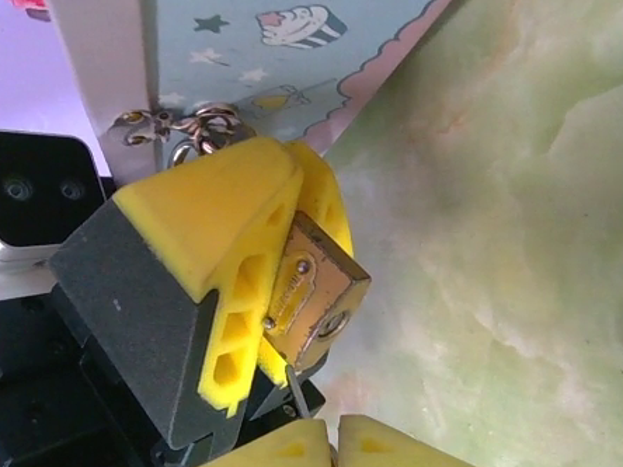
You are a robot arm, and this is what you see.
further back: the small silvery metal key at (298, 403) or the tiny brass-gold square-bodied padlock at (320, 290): the small silvery metal key
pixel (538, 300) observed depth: 119mm
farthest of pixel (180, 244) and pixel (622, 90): pixel (180, 244)
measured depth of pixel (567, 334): 112mm
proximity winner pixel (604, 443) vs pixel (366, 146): pixel (604, 443)
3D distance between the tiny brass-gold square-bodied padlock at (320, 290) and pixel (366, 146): 79mm
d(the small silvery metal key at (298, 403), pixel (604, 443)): 79mm
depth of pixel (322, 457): 75mm
